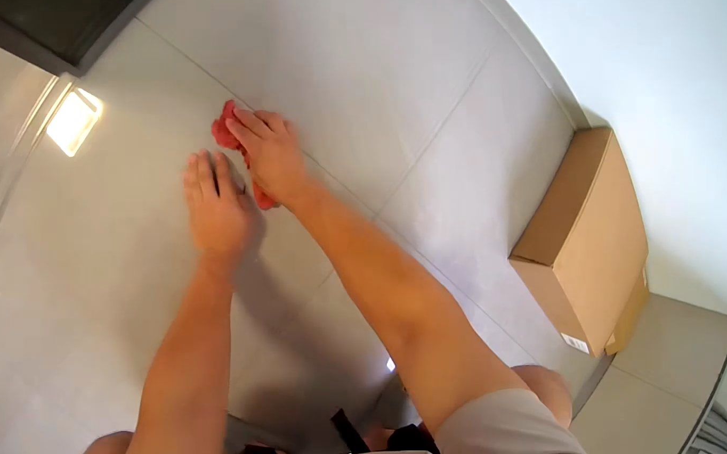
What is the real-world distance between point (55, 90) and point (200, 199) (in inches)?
14.25

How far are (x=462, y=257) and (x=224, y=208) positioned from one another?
45.5 cm

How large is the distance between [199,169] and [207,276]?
16.4 centimetres

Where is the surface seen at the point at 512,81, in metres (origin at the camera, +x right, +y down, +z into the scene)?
(0.346, -0.310, 0.627)

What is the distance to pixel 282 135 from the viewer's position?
44.8 cm

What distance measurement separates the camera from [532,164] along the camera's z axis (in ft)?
2.229

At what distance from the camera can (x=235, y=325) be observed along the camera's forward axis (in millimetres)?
511

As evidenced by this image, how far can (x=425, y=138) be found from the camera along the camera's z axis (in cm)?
58.3

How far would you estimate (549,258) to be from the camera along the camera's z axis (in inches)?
23.24

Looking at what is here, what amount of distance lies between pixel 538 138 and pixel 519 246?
0.255 m

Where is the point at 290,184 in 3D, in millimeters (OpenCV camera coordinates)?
(-100, -58, 436)

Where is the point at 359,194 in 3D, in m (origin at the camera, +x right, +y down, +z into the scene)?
(-0.007, -0.055, 0.557)

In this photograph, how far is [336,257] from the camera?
38.8 centimetres

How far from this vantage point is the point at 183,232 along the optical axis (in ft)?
1.473

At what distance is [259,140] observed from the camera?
428 millimetres

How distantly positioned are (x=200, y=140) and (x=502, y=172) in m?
0.590

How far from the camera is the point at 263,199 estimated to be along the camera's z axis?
0.490 meters
